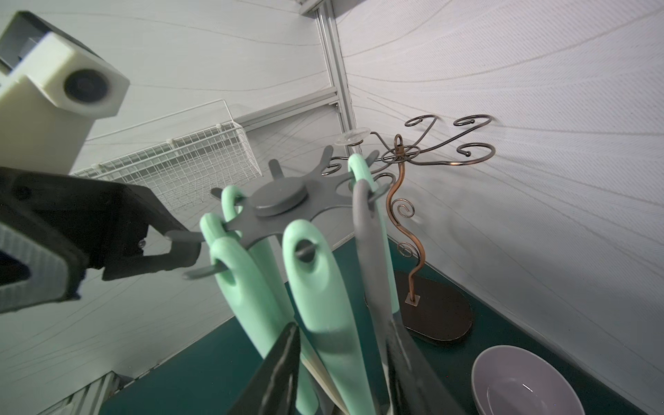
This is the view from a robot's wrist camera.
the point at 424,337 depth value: 43.4 cm
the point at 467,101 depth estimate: 35.0 cm
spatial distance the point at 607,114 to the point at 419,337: 40.4 cm
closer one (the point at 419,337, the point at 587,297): The point at 587,297
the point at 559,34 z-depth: 24.8 cm
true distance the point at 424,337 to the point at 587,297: 24.6 cm
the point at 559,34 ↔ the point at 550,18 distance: 1.8 cm
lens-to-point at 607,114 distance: 24.7 cm
